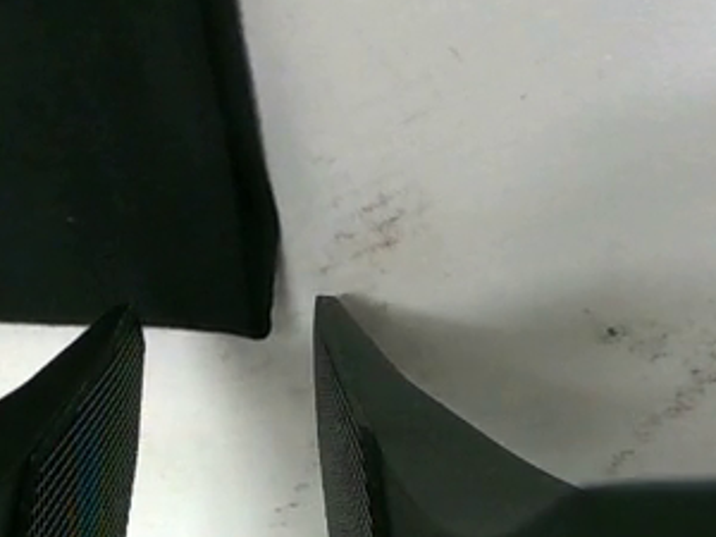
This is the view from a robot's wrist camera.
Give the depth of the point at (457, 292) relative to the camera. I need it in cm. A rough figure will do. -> Roughly 14cm.
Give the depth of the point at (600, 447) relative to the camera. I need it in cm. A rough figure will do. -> Roughly 13cm.
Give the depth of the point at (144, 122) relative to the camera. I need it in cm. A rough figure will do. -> Roughly 16cm.
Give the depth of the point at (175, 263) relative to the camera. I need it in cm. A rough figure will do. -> Roughly 17cm.
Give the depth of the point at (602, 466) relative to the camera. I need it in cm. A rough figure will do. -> Roughly 13cm.
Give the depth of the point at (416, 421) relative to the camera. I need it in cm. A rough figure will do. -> Roughly 10cm.
